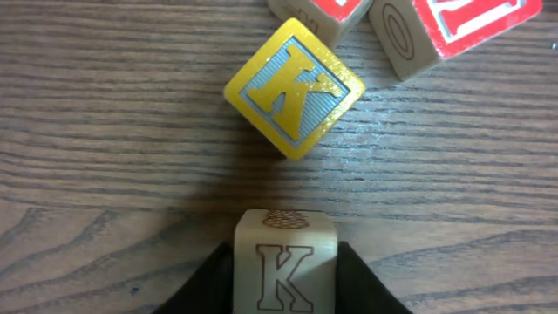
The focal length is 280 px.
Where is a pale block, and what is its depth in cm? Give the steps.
Location: (285, 239)
Endpoints: (234, 262), (335, 262)
Apparent size = 335 - 234 = 101 px
Real size ≈ 2.9 cm
Distance = focal length × real size / apparent size = 280 × 2.9 / 101 = 8.0 cm
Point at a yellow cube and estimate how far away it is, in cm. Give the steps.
Location: (293, 90)
Endpoints: (258, 127), (330, 51)
Apparent size = √((330 - 258)² + (127 - 51)²) = 105 px
Real size ≈ 2.9 cm
Distance = focal length × real size / apparent size = 280 × 2.9 / 105 = 7.7 cm
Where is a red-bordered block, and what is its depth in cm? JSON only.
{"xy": [464, 22], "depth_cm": 7.6}
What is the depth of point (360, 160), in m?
0.11
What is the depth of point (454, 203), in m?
0.11
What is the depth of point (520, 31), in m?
0.11
